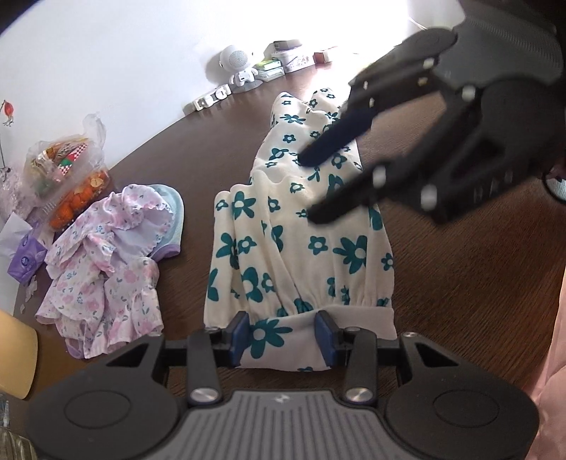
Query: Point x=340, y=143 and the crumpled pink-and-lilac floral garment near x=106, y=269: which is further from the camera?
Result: The crumpled pink-and-lilac floral garment near x=106, y=269 lies farther out.
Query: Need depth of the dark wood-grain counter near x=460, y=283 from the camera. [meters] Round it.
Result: The depth is 0.18 m.
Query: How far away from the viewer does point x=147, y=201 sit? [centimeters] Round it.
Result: 30 cm.
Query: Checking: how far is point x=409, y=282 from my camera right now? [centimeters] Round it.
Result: 19 cm or so.
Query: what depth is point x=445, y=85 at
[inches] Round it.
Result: It's roughly 4 in from the lens.
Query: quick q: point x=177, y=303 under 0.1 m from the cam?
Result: nope
